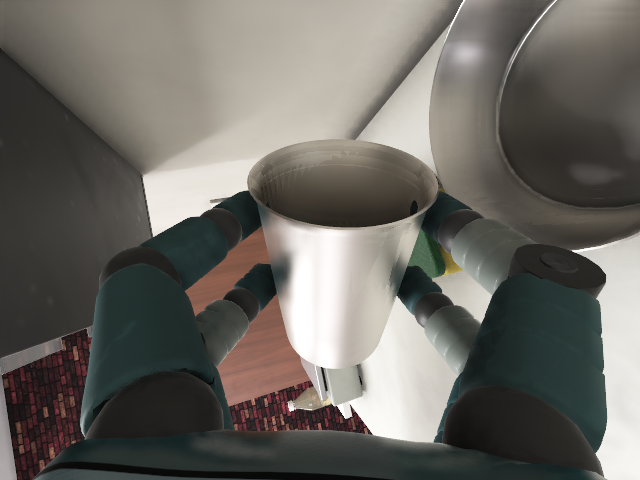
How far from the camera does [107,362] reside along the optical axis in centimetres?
4.7

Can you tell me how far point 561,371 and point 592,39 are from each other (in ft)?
0.49

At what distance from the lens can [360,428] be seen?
7.228 feet

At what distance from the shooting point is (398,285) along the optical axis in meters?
0.11

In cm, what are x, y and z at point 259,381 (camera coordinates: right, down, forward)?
(-19.0, 44.3, 90.3)

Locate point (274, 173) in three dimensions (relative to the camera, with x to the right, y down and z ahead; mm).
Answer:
(-18, -27, 117)

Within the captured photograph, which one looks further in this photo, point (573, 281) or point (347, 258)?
point (347, 258)

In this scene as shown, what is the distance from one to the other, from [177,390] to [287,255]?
0.06m

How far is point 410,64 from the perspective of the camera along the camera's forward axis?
0.815 ft

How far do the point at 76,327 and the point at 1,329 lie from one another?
0.176ft

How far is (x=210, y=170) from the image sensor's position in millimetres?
396

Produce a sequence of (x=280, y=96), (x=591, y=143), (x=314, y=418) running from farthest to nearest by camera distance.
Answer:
(x=314, y=418) > (x=280, y=96) > (x=591, y=143)

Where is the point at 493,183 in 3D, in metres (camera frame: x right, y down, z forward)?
(0.098, -0.032, 0.162)

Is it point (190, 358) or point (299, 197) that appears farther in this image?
point (299, 197)

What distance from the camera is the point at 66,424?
1776 millimetres

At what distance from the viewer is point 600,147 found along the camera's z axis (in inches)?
4.86

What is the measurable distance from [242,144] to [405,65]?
190 mm

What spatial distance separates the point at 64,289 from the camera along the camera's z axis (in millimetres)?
169

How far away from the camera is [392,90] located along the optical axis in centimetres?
28.5

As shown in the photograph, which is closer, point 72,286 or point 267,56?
point 72,286

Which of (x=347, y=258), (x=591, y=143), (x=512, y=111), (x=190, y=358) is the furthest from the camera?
(x=512, y=111)

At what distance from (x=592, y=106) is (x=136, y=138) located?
33.1 centimetres

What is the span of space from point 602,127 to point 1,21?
283 millimetres
